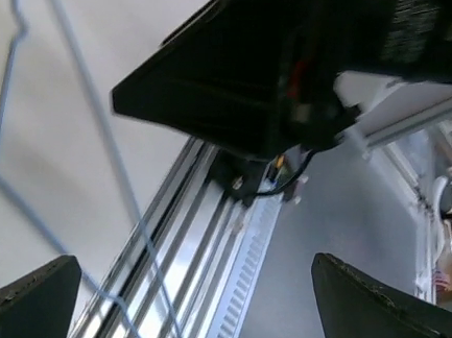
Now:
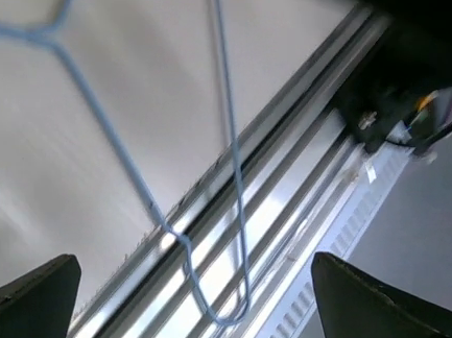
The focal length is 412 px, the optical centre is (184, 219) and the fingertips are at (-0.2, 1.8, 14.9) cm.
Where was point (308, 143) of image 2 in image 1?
[197, 209]
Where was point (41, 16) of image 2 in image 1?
out of view
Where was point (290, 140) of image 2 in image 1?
[183, 210]
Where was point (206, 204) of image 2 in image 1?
[130, 271]
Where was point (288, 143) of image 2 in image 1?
[182, 213]
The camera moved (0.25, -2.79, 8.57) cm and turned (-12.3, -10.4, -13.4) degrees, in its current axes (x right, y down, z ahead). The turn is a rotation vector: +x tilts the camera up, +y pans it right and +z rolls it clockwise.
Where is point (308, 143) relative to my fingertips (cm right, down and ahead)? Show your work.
In image 1: (197, 209)
Lens distortion: small, but the point shifts too little to triangulate reliably
Estimated depth ≈ 34.6 cm
Right of the camera ≈ 10.6 cm
Down from the camera ≈ -6.5 cm
From the fingertips = (right, down, depth) − fingertips = (10.6, -6.5, 34.6) − (-0.2, 1.8, 14.9) = (10.8, -8.3, 19.7) cm
Between the fingers? no
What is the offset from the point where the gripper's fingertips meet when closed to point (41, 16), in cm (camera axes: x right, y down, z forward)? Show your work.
In image 1: out of view, so can't triangulate
Estimated depth ≈ 22.7 cm
Right of the camera ≈ -7.9 cm
Down from the camera ≈ -11.4 cm
From the fingertips = (right, down, depth) − fingertips = (-7.9, -11.4, 22.7) − (-0.2, 1.8, 14.9) = (-7.7, -13.2, 7.8) cm
Between the fingers? no
